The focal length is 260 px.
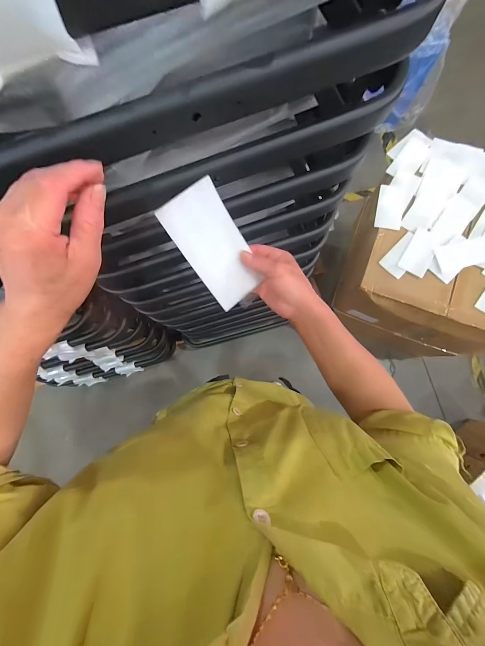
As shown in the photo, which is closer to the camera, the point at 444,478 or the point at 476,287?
the point at 444,478

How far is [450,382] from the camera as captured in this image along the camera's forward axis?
50.94 inches

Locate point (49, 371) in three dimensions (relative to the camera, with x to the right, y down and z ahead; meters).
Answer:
(-0.676, 0.171, 0.895)

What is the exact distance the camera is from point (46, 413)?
1274 millimetres

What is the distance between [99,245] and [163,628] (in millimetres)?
233

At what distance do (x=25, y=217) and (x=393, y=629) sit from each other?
0.293 metres

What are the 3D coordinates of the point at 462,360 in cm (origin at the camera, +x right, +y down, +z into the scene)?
(111.1, 19.1, 129.6)

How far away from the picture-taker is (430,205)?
836 millimetres

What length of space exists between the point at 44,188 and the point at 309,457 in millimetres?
270

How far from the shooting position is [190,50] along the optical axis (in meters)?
0.323

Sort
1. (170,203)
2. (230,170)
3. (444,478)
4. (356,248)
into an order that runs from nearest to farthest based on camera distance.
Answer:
1. (444,478)
2. (170,203)
3. (230,170)
4. (356,248)

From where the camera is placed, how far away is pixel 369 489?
0.195 meters

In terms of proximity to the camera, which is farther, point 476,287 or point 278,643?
point 476,287

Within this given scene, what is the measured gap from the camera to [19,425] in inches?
9.43

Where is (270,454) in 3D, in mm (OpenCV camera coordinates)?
(24, 112, 218)

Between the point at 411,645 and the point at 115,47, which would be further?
the point at 115,47

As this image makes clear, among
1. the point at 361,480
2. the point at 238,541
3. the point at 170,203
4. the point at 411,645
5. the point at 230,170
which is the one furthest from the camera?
the point at 230,170

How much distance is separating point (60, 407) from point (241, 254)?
4.679ft

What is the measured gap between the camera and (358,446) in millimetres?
223

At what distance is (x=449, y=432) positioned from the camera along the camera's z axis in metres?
0.276

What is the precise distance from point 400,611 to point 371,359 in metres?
0.248

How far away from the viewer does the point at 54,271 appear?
177 millimetres

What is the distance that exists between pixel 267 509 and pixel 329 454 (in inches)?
2.92
